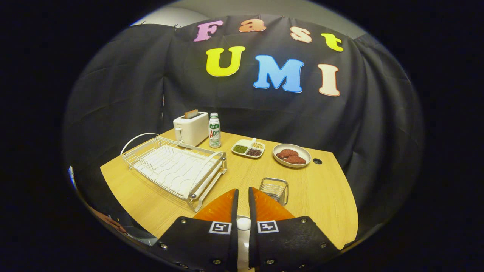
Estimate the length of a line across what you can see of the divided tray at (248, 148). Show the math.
Real size ≈ 16.6 cm
Opposite edges: (235, 143), (264, 151)
Size in the image = √((264 − 235)² + (151 − 143)²) = 30 px
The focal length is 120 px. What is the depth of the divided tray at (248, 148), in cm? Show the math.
Depth = focal length × real size / size in the image = 120 × 16.6 / 30 = 66.4 cm
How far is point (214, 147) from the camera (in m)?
0.638
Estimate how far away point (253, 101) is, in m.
0.813
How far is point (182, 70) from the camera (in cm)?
76.5
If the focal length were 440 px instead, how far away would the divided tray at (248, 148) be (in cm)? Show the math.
Depth = focal length × real size / size in the image = 440 × 16.6 / 30 = 243.5 cm
